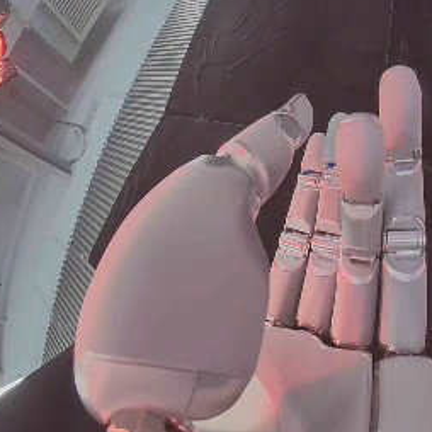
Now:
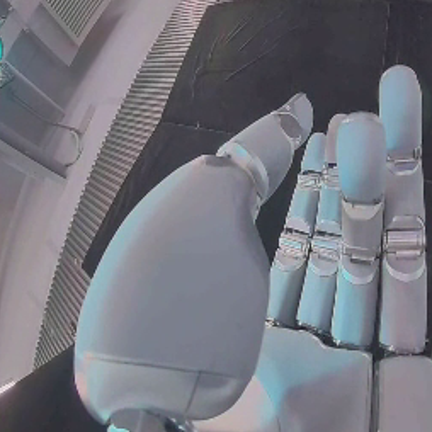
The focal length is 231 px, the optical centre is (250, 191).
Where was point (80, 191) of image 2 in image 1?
[85, 186]
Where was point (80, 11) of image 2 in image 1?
[82, 7]
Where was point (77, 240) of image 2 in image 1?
[83, 235]
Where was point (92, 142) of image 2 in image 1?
[96, 137]
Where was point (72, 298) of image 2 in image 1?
[79, 293]
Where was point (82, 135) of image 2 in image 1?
[86, 131]
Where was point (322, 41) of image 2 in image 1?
[325, 30]
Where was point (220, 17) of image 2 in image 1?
[222, 8]
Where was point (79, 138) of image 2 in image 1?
[83, 134]
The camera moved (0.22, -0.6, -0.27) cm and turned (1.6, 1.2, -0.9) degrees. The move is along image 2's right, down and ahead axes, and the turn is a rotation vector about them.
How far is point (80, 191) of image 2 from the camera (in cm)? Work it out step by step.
Same point in image 1: (85, 186)
Lens distortion: too large to triangulate
Estimated depth: about 127.1 cm
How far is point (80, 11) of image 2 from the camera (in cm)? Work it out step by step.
Same point in image 1: (82, 7)
Lens distortion: too large to triangulate
Estimated depth: about 144.4 cm
